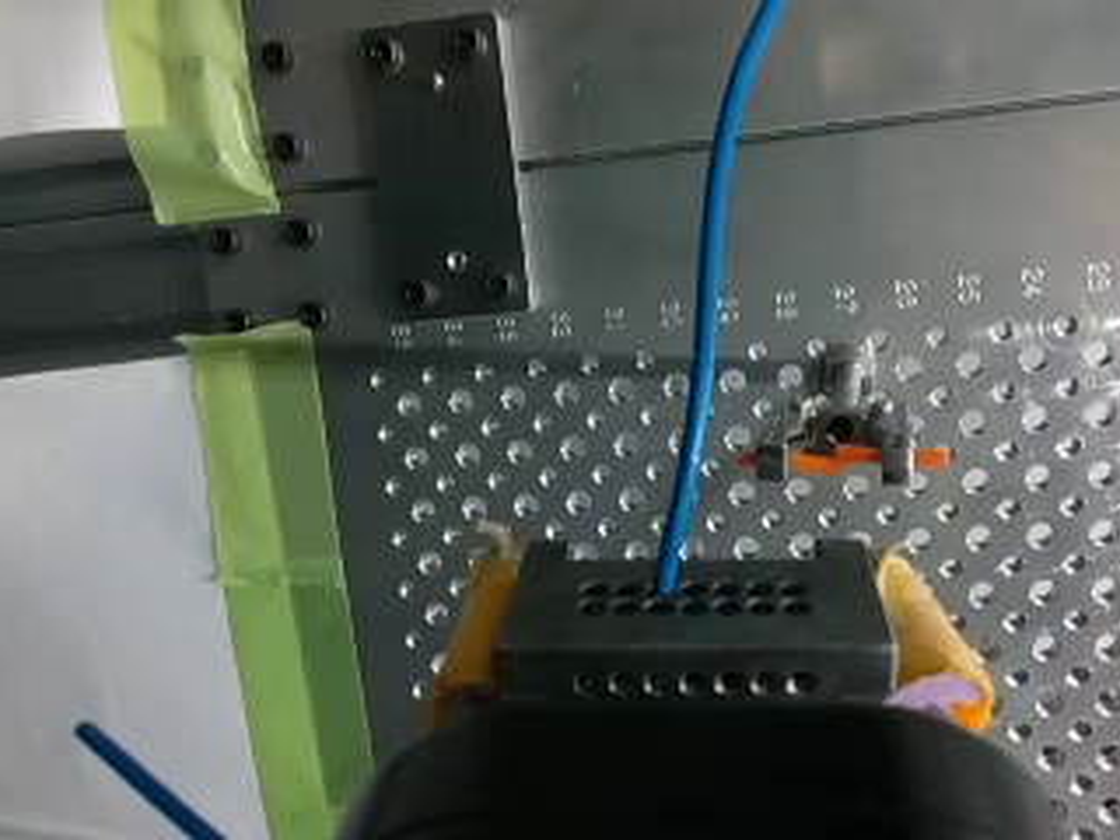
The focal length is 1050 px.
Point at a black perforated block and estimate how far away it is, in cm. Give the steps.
Location: (694, 631)
Endpoints: (505, 621), (883, 621)
Size in pixels = 883 - 505 = 378 px
Physical size ≈ 3.9 cm
Distance = focal length × physical size / size in pixels = 1050 × 3.9 / 378 = 10.8 cm
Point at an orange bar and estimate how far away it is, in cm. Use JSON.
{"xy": [841, 460], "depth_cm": 20.6}
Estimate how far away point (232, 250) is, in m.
0.385
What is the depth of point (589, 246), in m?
0.365
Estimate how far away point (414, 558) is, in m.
0.396
